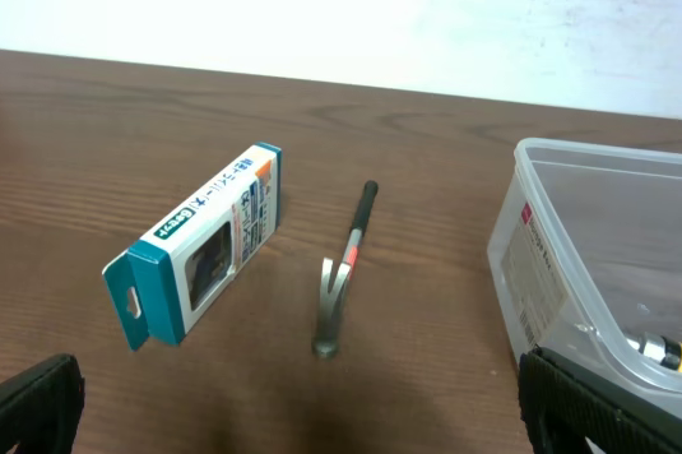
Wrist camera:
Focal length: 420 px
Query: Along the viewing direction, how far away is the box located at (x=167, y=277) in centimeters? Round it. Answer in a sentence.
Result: I'd say 22 cm.
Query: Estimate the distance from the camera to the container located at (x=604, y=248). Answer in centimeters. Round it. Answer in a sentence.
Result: The container located at (x=604, y=248) sits about 33 cm away.
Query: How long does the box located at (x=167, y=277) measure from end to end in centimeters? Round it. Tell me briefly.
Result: Approximately 14 cm.
